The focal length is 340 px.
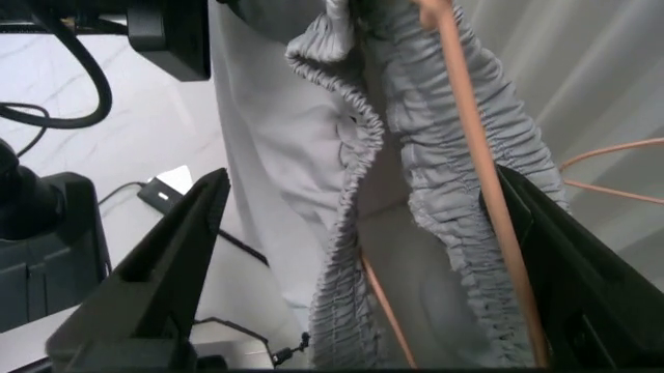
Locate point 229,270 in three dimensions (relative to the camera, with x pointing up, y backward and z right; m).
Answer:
(-0.284, -1.114, -0.339)

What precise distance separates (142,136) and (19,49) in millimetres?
858

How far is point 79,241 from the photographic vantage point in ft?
1.498

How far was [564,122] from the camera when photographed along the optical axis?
3.387ft

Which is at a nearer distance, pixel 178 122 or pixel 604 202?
pixel 604 202

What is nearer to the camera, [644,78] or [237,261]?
[644,78]

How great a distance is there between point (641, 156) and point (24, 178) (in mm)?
1303

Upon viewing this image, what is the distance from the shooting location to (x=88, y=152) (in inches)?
51.53

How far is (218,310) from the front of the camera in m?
1.049

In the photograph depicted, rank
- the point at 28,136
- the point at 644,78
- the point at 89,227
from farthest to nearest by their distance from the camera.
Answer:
the point at 28,136
the point at 644,78
the point at 89,227

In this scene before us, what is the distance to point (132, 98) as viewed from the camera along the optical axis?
4.776 feet

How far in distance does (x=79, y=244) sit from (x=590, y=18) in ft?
4.046

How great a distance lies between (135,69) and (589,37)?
1750 mm

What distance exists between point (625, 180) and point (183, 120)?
5.145 ft

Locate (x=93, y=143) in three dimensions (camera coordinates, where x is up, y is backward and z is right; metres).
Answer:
(0.175, -1.329, -0.959)

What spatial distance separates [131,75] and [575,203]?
187.8cm

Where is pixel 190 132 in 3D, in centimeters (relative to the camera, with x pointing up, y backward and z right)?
(22.8, -138.4, -58.6)

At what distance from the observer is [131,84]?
149.6cm

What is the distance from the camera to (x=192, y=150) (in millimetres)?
1341

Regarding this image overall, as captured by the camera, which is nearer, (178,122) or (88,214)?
(88,214)

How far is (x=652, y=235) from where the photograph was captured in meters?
0.910

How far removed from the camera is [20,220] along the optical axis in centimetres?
41.9

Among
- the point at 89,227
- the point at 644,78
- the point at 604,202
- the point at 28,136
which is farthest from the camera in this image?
the point at 28,136
